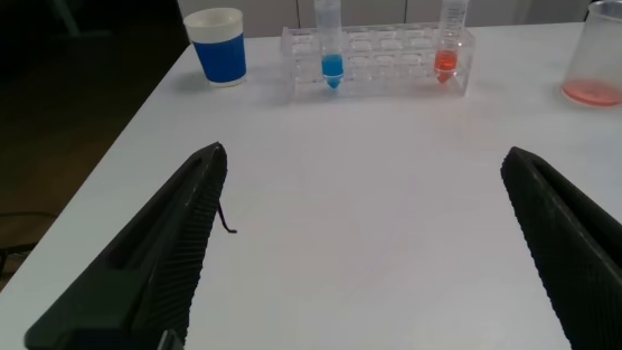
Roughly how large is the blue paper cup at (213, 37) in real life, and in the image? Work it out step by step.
Physical size ~ 10.6 cm
Opposite edges: (212, 9), (217, 86)
Apparent size = sqrt((217 - 212)**2 + (86 - 9)**2) = 77 px
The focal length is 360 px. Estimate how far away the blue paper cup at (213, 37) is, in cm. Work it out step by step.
Distance from the camera = focal length * physical size / apparent size = 360 * 10.6 / 77 = 49.6 cm
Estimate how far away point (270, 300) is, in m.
0.27
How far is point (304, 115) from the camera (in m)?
0.46
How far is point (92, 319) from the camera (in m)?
0.06
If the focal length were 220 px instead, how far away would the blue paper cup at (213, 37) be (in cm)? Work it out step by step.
Distance from the camera = focal length * physical size / apparent size = 220 * 10.6 / 77 = 30.3 cm
